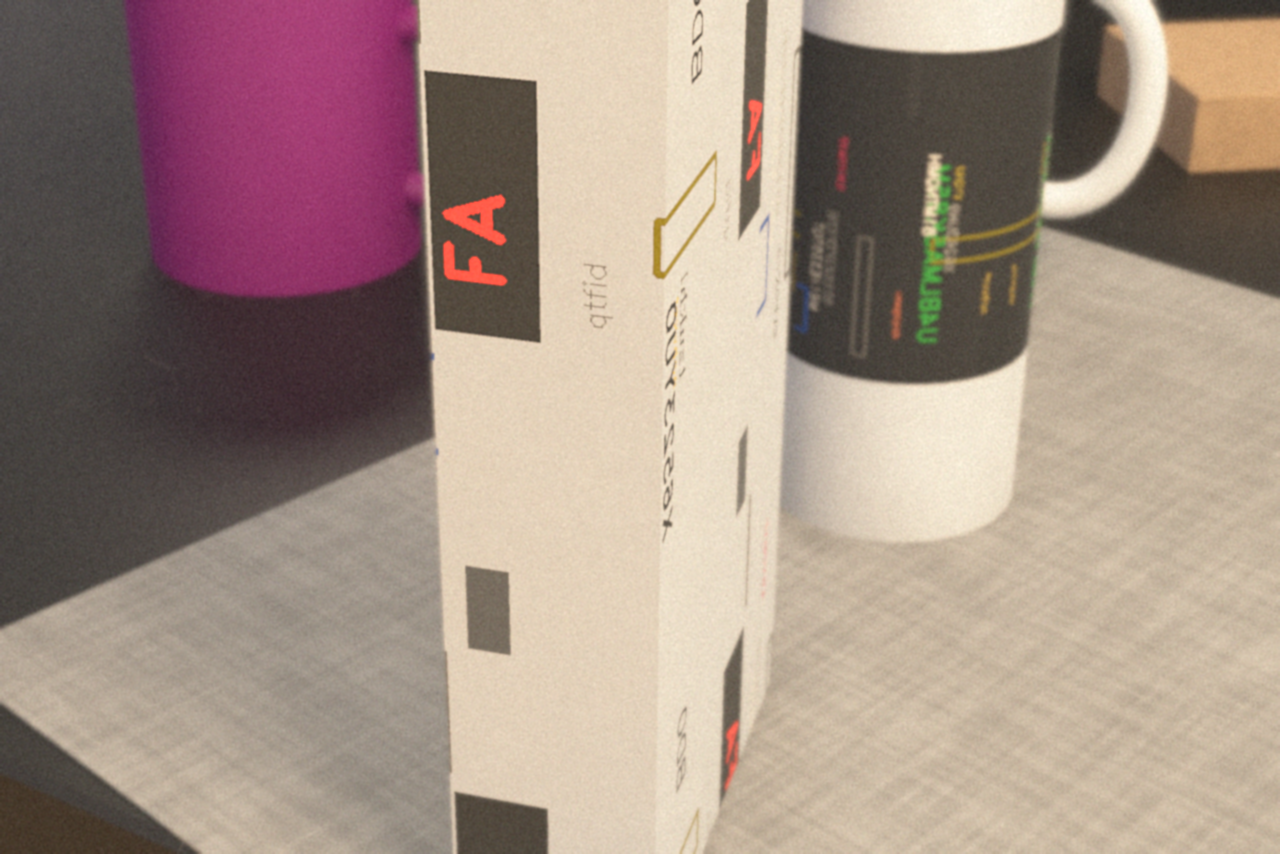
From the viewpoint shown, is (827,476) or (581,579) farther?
(827,476)

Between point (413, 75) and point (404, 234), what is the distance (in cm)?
4.7

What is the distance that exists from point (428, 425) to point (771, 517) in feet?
0.494

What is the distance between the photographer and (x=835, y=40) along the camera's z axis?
412mm

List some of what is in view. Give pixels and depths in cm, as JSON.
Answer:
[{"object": "mug", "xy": [278, 140], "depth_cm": 56.0}]

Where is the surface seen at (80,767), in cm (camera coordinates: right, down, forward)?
(-10.7, 6.5, 38.2)

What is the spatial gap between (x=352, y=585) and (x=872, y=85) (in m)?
0.155

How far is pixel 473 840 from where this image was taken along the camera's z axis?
0.328 m

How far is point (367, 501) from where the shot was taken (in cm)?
47.3

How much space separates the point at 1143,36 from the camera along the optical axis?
551mm

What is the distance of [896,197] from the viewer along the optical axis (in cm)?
42.0

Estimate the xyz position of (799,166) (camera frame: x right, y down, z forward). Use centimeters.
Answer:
(3.4, -5.6, 43.2)

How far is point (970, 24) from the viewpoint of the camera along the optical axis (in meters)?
0.403

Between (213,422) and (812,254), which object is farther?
(213,422)

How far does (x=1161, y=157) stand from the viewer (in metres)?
0.694

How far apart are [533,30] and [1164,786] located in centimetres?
20.1

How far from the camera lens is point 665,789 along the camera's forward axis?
32.0 centimetres

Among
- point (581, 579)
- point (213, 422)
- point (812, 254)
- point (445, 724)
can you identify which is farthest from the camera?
point (213, 422)
